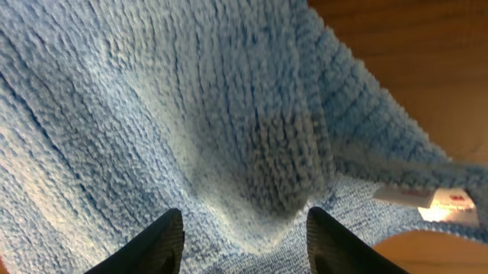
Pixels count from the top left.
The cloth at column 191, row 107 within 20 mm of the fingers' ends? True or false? false
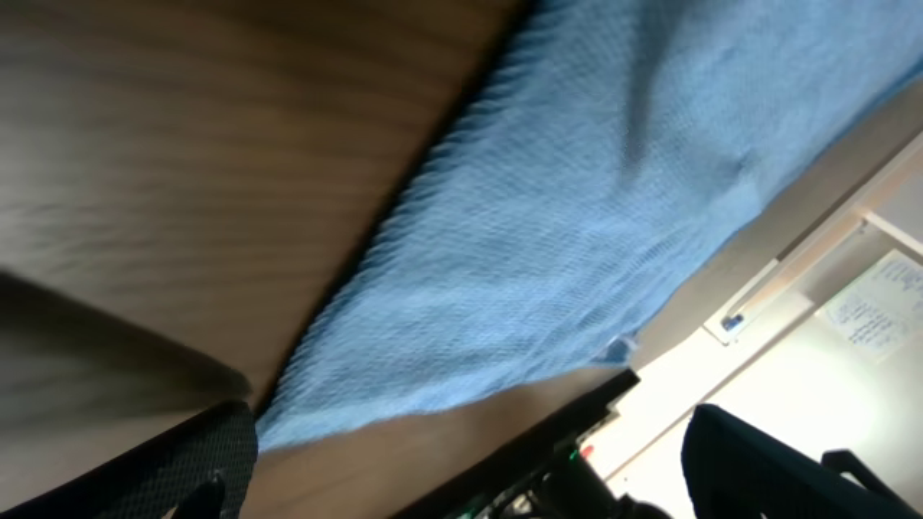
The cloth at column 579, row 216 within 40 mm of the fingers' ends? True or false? false
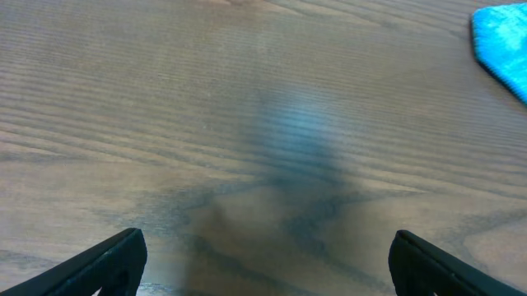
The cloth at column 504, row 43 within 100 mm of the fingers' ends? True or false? false
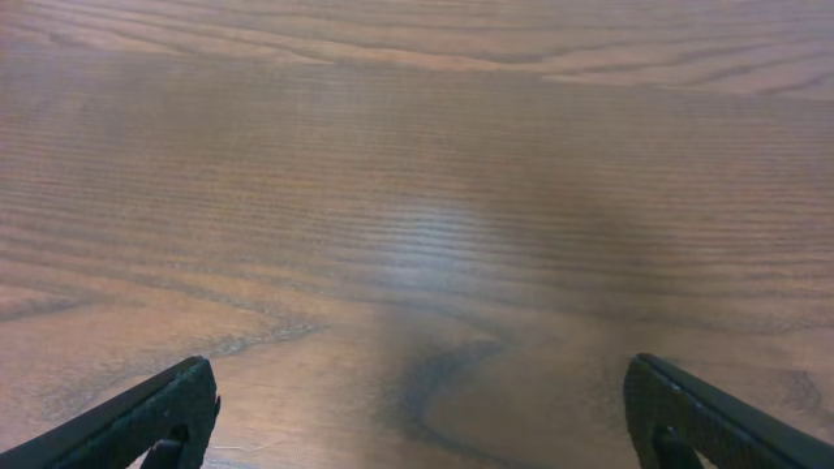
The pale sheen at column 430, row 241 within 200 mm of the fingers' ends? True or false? true
